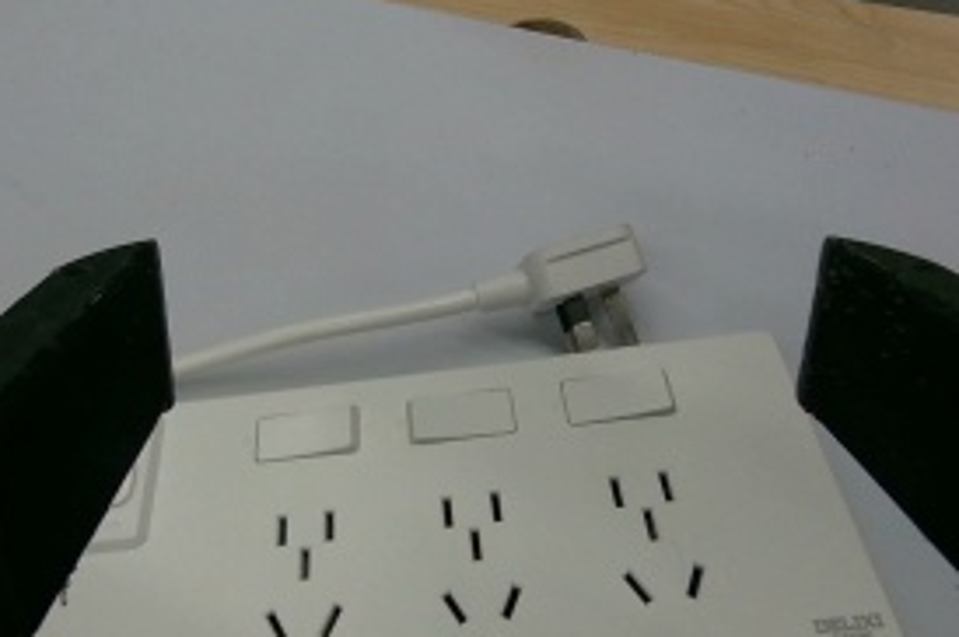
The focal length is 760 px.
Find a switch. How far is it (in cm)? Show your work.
Location: (614, 397)
Endpoints: (565, 403), (669, 390)
Span in the image = sqrt((669 - 565)**2 + (403 - 390)**2) = 105 px
Actual span ~ 2.9 cm
Distance from the camera = focal length * actual span / span in the image = 760 * 2.9 / 105 = 21.0 cm
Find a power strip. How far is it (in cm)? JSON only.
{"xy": [572, 498], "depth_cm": 19.6}
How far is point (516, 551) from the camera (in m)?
0.189
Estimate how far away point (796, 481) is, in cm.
19.2
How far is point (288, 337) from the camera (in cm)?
24.4
